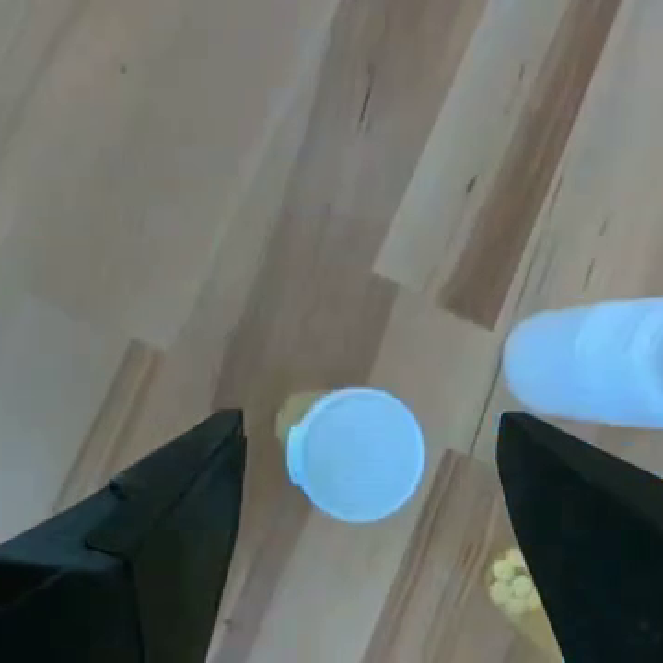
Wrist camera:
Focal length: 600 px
How far do I need to slide sideways to line up with the white cap at (x=356, y=439)?
0.5 cm left
I want to know how far the white cap at (x=356, y=439) is from the camera.
11.4 cm
